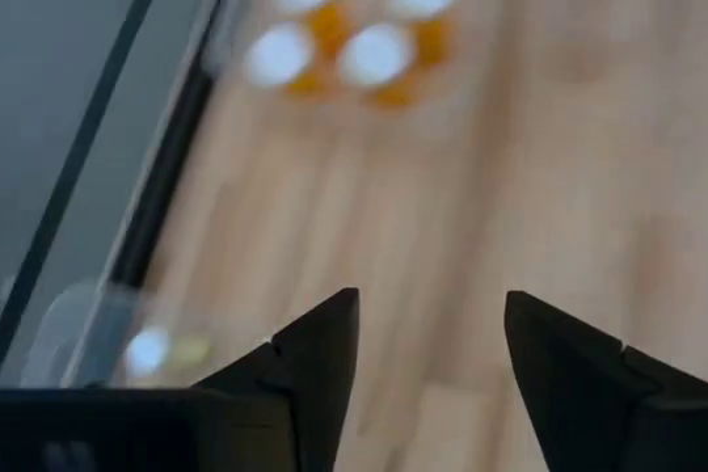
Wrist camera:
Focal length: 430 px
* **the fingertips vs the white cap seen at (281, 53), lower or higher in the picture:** lower
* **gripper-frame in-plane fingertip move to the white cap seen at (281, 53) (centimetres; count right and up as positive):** -9, 8
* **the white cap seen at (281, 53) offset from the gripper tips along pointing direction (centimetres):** 22
